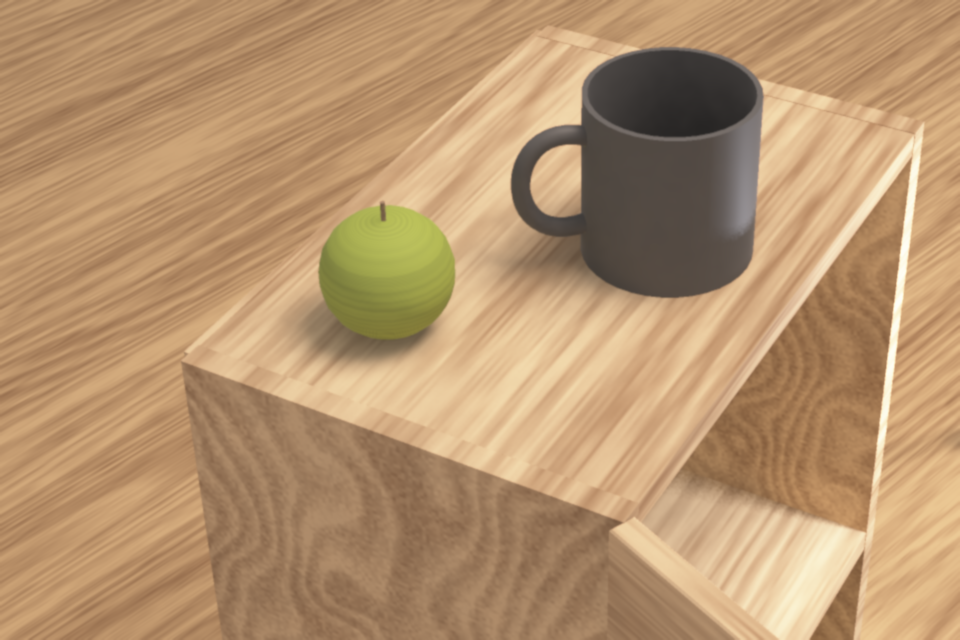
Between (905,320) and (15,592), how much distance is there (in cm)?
87.8

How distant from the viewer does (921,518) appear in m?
1.746

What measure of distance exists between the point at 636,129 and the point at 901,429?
2.913 ft

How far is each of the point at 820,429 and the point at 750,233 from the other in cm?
29.1

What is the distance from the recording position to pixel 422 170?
1.089m

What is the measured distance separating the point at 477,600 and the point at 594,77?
259 millimetres

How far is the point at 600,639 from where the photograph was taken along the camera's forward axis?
91.6 cm

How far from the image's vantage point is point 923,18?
244.0cm

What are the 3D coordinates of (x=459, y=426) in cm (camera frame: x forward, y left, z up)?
(91.9, 0.9, -4.8)

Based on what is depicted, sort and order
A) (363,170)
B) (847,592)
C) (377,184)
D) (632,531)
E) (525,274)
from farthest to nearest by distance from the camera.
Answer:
(363,170) → (847,592) → (377,184) → (525,274) → (632,531)

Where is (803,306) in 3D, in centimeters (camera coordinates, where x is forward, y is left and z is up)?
(121.0, -19.4, 0.8)

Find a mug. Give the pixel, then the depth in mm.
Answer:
(654, 185), 954 mm

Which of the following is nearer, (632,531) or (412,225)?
(632,531)

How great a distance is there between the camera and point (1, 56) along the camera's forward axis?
242.7 cm

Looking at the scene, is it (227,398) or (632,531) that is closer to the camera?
(632,531)

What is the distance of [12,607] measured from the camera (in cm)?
169.0

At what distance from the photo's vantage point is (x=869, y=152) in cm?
109.1

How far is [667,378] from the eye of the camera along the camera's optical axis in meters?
0.943
